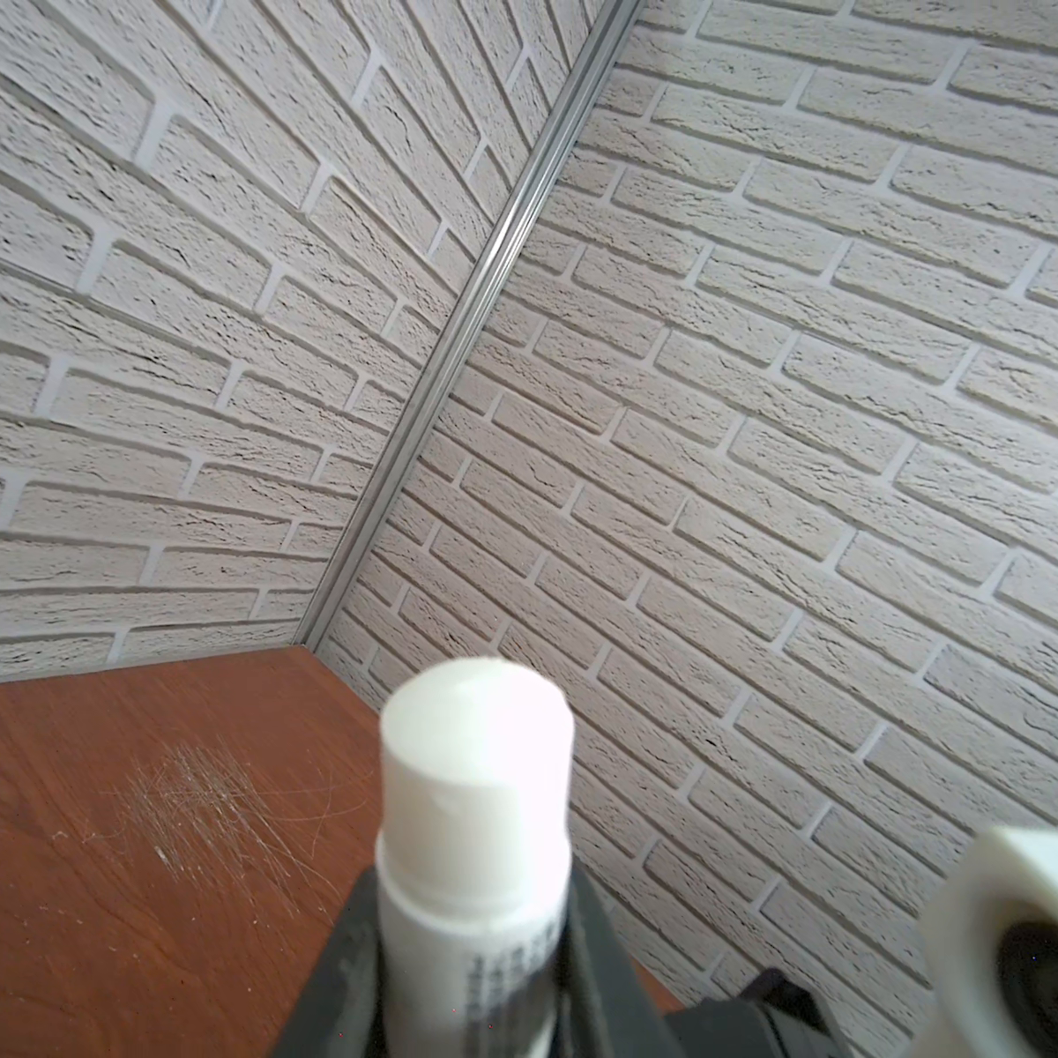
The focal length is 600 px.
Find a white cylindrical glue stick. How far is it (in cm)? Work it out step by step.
Position in the image: (479, 729)
Opposite edges: (376, 856), (570, 860)
Apparent size = sqrt((570 - 376)^2 + (860 - 856)^2) = 194 px
Actual size: about 2.4 cm
Distance from the camera = focal length * actual size / apparent size = 600 * 2.4 / 194 = 7.4 cm
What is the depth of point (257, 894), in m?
0.45
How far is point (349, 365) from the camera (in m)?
0.68
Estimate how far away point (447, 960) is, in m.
0.07
